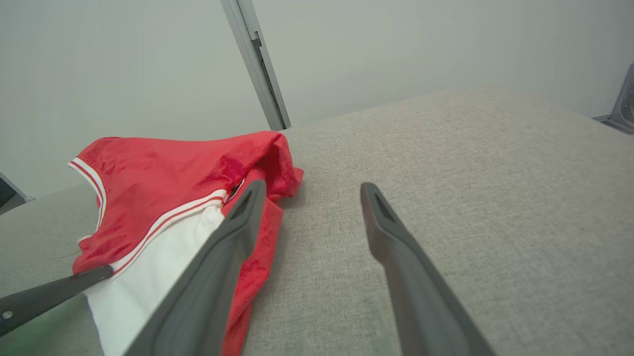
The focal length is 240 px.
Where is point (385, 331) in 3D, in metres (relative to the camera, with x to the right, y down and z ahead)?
(0.040, 0.090, 0.137)

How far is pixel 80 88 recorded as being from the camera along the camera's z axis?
0.633 metres

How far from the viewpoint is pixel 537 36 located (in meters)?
0.562

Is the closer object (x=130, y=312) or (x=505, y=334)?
(x=505, y=334)

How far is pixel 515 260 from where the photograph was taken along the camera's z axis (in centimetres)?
15.1

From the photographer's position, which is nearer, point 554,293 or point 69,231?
point 554,293

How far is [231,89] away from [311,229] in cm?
56.8

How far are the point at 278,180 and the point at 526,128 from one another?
27.3 cm

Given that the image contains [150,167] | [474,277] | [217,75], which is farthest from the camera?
[217,75]

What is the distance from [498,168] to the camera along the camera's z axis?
0.216 m

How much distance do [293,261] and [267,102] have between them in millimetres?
570

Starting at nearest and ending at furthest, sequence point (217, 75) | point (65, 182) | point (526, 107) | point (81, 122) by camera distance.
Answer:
point (526, 107) → point (217, 75) → point (81, 122) → point (65, 182)

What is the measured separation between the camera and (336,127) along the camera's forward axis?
36.7 centimetres

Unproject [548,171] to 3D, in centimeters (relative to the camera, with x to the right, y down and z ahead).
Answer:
(20.1, -0.4, 20.2)

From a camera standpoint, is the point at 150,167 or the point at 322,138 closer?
the point at 150,167

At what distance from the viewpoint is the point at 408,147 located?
27.2 cm

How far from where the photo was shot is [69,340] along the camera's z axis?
0.575ft

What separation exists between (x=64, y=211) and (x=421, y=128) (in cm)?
53.5

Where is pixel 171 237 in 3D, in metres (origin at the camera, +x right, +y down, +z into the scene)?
(-0.114, 0.049, 0.189)

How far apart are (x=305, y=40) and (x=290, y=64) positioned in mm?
66

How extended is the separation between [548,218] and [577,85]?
771mm

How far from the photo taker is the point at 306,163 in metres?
0.291

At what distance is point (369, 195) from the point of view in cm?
9.8
